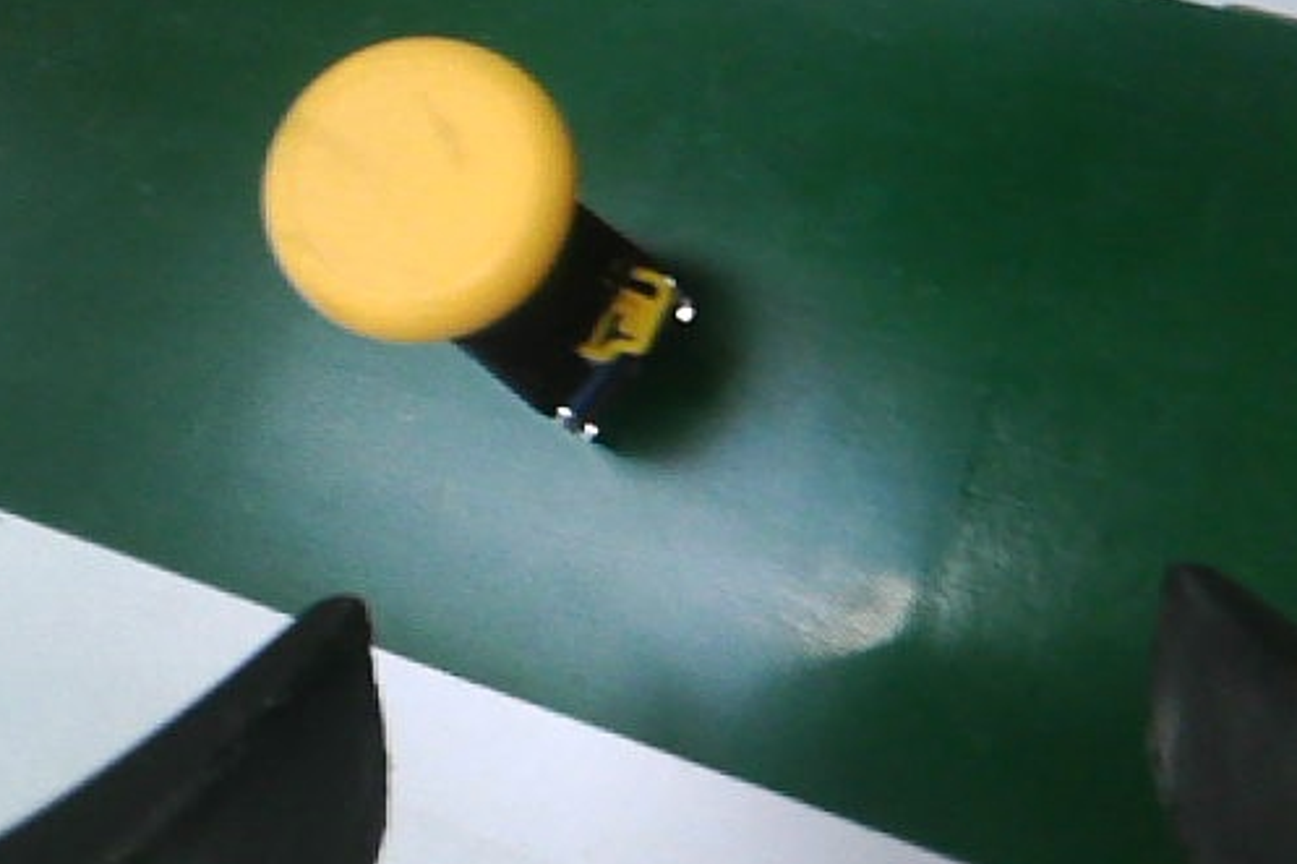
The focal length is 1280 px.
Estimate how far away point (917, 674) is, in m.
0.202
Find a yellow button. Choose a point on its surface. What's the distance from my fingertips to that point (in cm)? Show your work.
Where the fingertips would meet: pixel (786, 685), depth ≈ 11.7 cm
Yellow button: pixel (424, 160), depth ≈ 14.4 cm
Forward = object depth - fingertip depth = 14.4 - 11.7 = 2.7 cm
Right of the fingertips ≈ -4.0 cm
Down from the fingertips ≈ -5.1 cm
Straight-line distance = sqrt(forward^2 + right^2 + down^2) = sqrt(2.7^2 + (-4.0)^2 + (-5.1)^2) = 7.0 cm
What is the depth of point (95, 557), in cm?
29.2
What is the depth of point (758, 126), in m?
0.227
